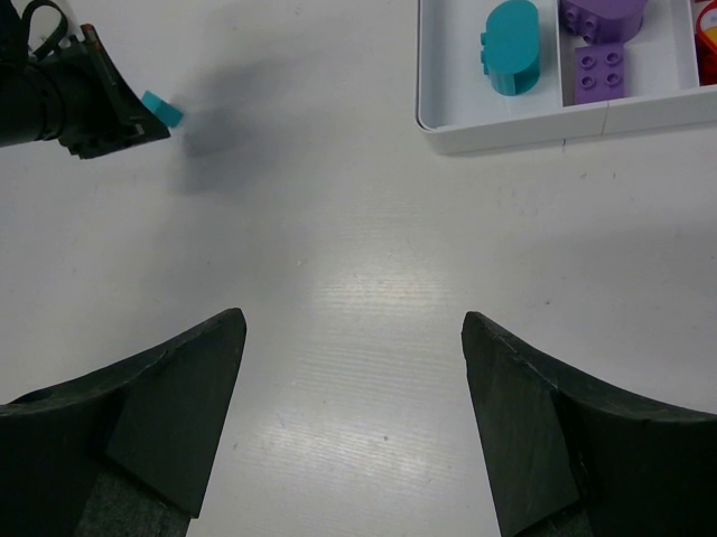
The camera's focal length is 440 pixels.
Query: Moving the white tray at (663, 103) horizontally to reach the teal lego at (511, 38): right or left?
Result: Left.
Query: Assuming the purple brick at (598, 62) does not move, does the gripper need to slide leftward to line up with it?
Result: No.
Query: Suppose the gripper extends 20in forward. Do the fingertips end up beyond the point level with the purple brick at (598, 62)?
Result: Yes.
